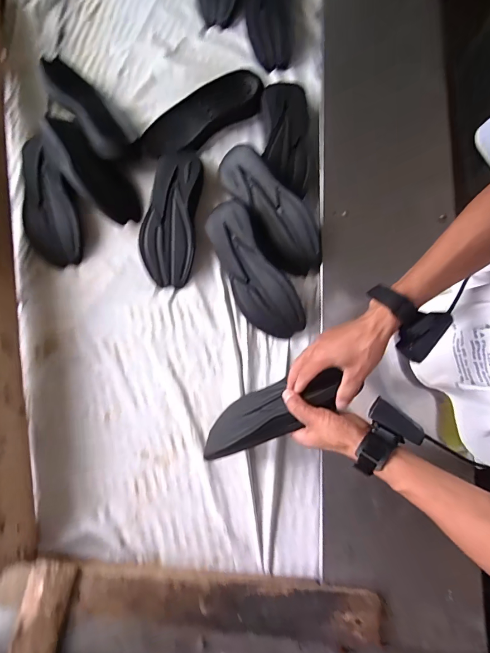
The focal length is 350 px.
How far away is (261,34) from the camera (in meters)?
0.699

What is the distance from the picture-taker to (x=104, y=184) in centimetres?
86.4

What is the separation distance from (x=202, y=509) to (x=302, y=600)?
0.214m

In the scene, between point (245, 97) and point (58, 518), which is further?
point (245, 97)

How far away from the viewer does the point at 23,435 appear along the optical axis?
0.624m

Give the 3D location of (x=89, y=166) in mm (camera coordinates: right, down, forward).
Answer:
(-365, -375, 815)

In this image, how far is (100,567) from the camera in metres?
0.590

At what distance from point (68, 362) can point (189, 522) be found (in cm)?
38.0

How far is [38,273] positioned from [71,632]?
25.79 inches

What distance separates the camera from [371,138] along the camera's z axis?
1009 mm

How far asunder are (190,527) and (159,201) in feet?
2.006

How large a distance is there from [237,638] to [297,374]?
0.459 m

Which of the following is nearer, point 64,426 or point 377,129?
point 64,426

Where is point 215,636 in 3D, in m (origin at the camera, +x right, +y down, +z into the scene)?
(-0.049, 0.511, 0.572)

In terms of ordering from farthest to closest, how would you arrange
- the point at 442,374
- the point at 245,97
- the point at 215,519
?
the point at 245,97 → the point at 215,519 → the point at 442,374

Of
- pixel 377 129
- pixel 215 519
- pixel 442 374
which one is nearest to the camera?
pixel 442 374

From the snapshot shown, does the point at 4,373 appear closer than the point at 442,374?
No

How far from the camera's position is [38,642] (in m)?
0.560

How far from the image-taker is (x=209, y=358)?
0.678 meters

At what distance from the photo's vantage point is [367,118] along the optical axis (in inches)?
37.60

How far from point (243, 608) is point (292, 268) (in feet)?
1.937

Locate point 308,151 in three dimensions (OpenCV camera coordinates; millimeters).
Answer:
(122, -333, 661)

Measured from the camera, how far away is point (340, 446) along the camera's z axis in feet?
1.505
